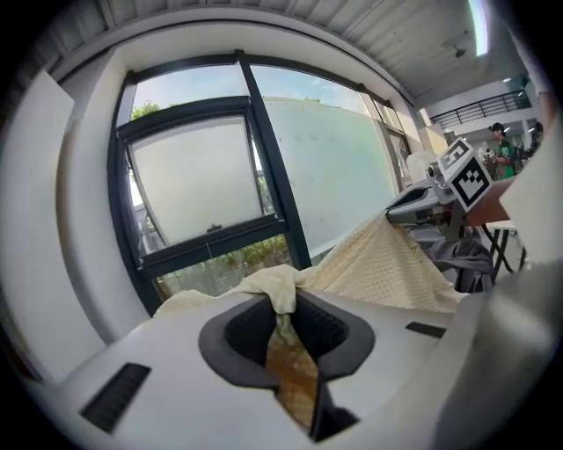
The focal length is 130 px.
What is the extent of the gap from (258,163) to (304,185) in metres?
0.35

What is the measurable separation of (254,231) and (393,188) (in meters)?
1.83

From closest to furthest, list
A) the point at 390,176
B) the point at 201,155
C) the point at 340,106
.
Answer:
the point at 201,155, the point at 340,106, the point at 390,176

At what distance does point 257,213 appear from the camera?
799mm

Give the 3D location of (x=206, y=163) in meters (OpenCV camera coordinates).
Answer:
(-0.442, -0.365, 0.682)

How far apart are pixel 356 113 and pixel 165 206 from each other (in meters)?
2.01

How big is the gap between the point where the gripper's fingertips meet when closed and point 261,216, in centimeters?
63.5

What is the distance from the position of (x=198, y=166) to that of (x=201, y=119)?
30.7 cm

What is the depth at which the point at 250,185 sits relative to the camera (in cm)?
77.9

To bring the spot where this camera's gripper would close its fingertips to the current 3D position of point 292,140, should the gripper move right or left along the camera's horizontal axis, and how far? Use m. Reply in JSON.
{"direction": "right", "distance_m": 0.069}

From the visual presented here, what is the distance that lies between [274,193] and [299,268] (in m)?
0.47

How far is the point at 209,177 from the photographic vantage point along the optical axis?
2.277 feet

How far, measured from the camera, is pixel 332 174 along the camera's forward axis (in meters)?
0.99

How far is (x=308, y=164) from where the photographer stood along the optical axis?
906 mm

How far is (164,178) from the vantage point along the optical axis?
597 millimetres

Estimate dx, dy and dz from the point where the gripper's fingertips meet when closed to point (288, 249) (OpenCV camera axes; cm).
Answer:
(3.2, 9.4, 71.8)

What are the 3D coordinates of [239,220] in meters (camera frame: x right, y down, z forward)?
(-0.246, -0.033, 0.762)

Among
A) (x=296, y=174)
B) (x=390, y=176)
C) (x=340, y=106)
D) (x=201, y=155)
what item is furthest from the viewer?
(x=390, y=176)

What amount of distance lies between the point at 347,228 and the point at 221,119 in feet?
4.08

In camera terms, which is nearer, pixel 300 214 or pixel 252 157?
pixel 252 157

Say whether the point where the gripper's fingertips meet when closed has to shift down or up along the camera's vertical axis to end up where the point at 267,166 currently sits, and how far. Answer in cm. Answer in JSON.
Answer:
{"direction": "up", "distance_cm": 38.6}

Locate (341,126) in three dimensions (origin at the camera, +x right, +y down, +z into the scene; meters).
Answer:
(0.578, -0.964, 1.045)

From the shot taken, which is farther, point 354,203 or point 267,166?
point 354,203

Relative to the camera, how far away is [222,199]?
724 millimetres

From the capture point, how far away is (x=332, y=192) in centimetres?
99.1

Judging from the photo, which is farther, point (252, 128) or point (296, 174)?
point (296, 174)

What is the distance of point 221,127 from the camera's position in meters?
0.70
